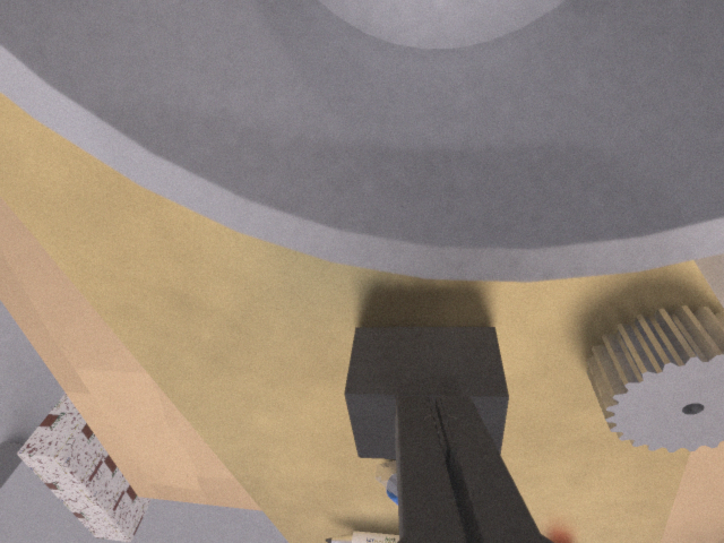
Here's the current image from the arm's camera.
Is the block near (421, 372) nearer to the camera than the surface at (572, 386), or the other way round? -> the block near (421, 372)
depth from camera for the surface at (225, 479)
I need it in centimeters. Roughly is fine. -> approximately 24 centimeters
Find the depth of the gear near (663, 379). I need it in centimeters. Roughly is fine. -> approximately 12 centimeters
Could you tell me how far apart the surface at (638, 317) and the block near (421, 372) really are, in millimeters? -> approximately 72 millimeters
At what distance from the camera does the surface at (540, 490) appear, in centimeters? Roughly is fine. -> approximately 21 centimeters
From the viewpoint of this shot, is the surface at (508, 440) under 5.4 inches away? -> no
